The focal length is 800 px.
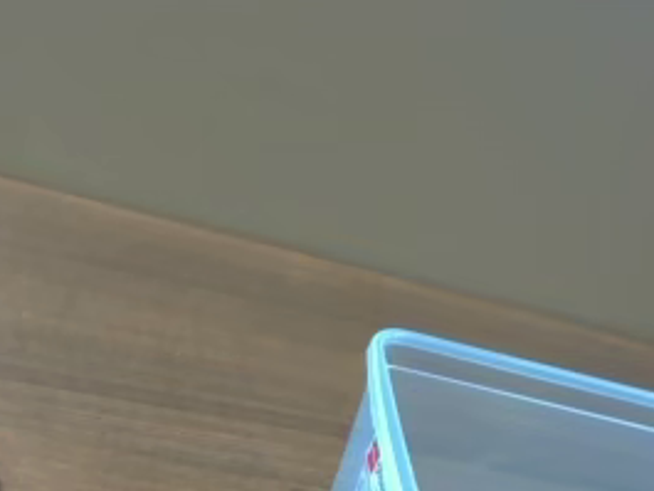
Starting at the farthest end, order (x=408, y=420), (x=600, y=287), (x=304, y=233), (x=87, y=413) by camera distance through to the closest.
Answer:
(x=600, y=287) → (x=304, y=233) → (x=87, y=413) → (x=408, y=420)

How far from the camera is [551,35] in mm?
578

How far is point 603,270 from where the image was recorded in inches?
26.09

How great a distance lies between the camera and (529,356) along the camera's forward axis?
59.8 centimetres

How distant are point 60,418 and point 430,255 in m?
0.354

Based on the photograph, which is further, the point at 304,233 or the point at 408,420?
the point at 304,233

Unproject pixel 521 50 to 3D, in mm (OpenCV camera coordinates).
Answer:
(133, -133, 580)

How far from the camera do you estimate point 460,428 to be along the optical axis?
35.6 centimetres

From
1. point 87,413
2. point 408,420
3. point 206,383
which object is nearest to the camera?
point 408,420

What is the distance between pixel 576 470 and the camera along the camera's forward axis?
0.373 meters

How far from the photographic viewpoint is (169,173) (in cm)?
59.5

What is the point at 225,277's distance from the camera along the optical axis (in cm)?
55.1

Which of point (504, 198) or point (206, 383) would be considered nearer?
point (206, 383)

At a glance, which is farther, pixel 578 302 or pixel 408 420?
pixel 578 302

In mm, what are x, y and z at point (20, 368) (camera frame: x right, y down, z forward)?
(-154, 62, 388)

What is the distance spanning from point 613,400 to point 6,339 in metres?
0.300

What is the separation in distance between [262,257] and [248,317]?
0.309ft

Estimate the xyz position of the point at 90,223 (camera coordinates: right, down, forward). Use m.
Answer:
(-0.167, -0.015, 0.557)

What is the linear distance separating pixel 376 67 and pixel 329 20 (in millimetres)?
46

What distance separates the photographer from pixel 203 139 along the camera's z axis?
58.6 cm

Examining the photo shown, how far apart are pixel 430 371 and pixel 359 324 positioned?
0.213m

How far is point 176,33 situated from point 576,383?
0.354 meters

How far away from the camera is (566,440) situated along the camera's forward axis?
0.367 m
